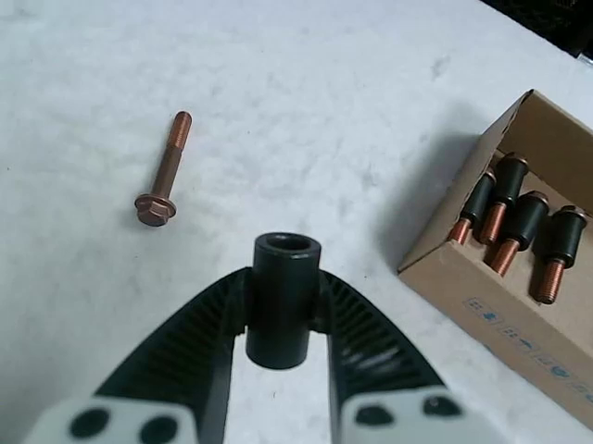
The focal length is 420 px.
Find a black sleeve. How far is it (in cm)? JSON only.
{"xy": [285, 297], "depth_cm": 12.3}
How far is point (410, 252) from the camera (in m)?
0.24
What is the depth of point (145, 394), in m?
0.08
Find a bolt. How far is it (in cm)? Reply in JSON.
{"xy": [163, 172], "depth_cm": 23.1}
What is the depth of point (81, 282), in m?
0.21
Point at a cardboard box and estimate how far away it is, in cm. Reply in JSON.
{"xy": [519, 304], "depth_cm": 19.2}
